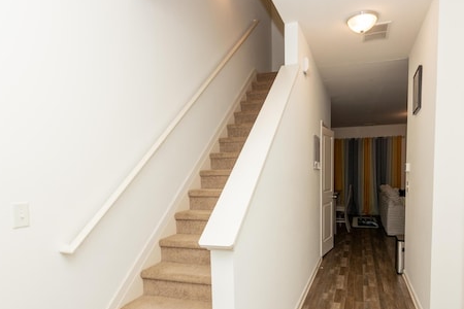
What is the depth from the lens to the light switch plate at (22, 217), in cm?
148.9
